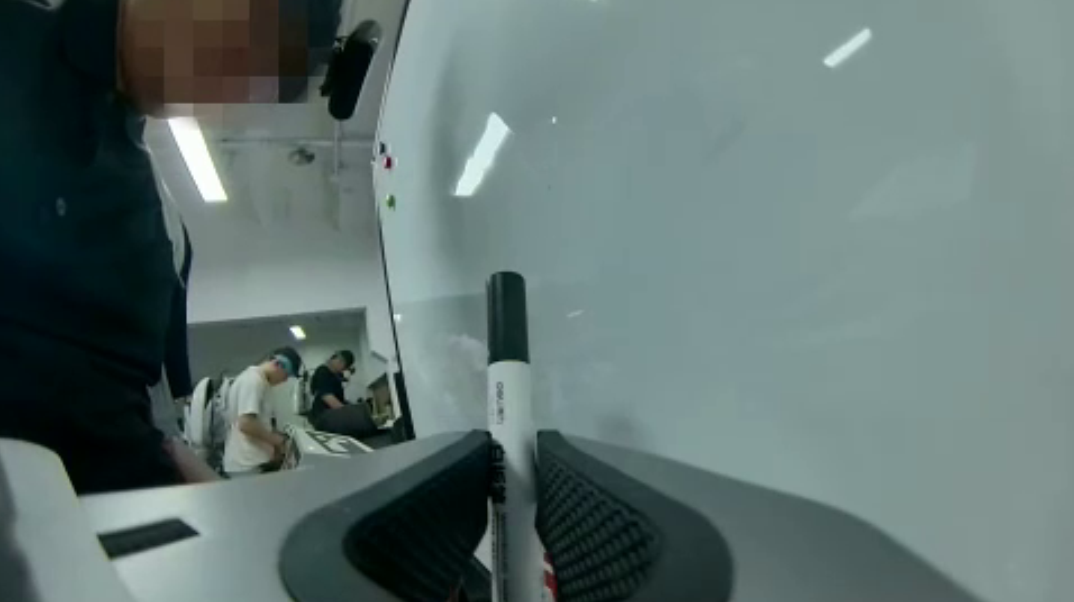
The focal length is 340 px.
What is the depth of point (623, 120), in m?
0.157
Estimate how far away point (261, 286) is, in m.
2.755
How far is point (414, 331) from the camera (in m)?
0.589
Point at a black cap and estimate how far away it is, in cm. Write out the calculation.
Position in the image: (508, 344)
Opposite edges: (504, 272), (508, 360)
Apparent size = √((508 - 504)² + (360 - 272)²) = 88 px
True size ≈ 3.3 cm
Distance = focal length · true size / apparent size = 340 · 3.3 / 88 = 12.8 cm
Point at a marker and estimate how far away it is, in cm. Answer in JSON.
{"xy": [513, 520], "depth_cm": 10.5}
